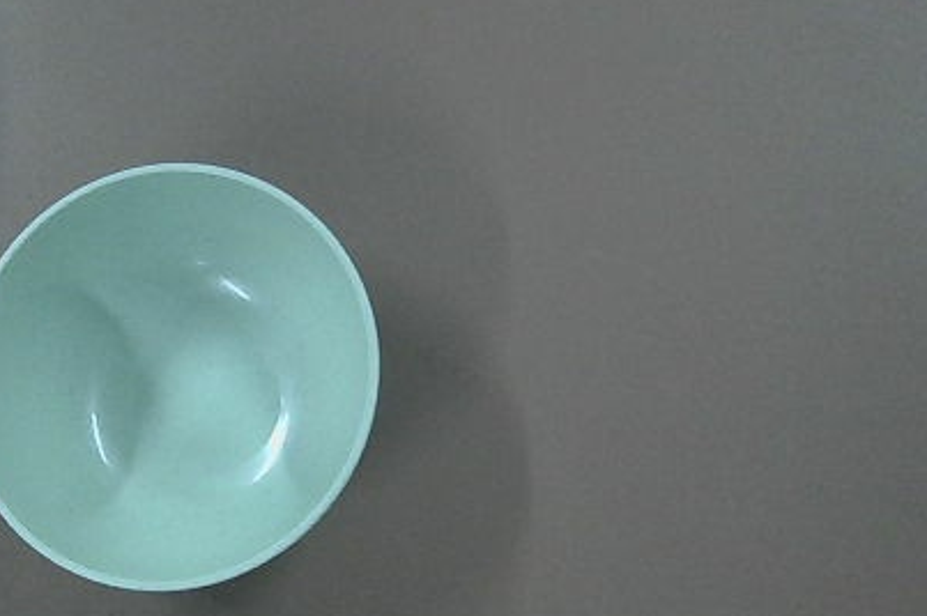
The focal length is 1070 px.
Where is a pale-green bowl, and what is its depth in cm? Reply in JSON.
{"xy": [173, 348], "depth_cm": 38.3}
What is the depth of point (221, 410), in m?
0.379
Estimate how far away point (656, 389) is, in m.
0.360
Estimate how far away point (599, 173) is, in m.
0.374
